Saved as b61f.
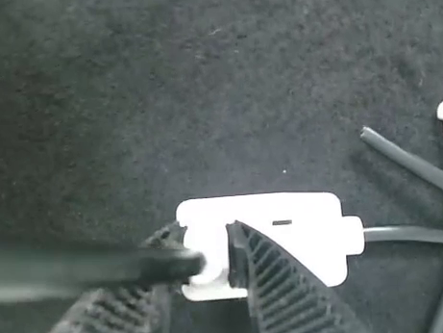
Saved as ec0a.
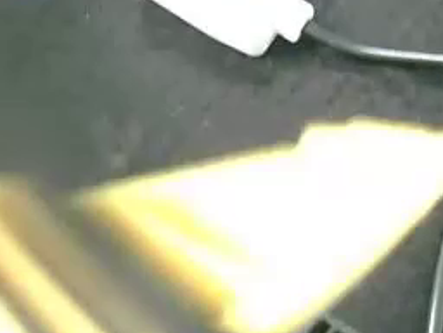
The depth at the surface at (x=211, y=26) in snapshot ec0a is 246 mm.
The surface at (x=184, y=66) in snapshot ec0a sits 254 mm from the camera.
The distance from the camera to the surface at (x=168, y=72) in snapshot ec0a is 254 mm.
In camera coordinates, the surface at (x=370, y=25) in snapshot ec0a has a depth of 247 mm.
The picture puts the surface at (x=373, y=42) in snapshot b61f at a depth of 140 mm.
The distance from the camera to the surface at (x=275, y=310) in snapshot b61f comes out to 94 mm.
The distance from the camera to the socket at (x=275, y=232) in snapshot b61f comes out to 126 mm.
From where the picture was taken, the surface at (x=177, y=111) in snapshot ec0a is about 249 mm away.
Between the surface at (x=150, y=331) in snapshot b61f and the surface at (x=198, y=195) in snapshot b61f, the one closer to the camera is the surface at (x=150, y=331) in snapshot b61f.
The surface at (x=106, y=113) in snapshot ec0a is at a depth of 253 mm.
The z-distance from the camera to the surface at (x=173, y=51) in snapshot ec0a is 257 mm.
